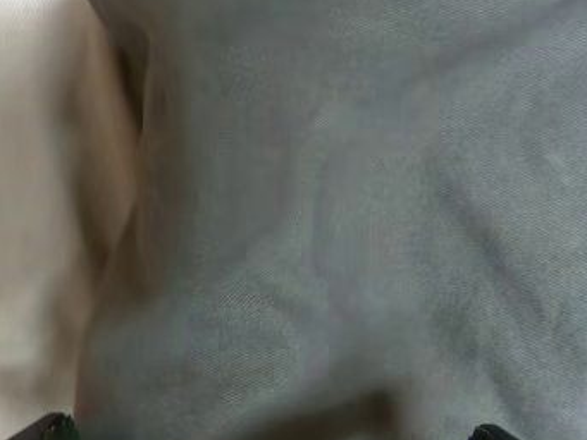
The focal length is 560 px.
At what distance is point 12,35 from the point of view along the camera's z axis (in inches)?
5.64

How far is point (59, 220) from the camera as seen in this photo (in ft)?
0.47

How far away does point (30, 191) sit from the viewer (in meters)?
0.14

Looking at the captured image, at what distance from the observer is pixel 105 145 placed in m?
0.15

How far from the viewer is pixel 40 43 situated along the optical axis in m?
0.15

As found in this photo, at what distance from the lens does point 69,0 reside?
0.486ft

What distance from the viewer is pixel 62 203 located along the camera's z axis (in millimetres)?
144

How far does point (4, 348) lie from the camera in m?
0.14
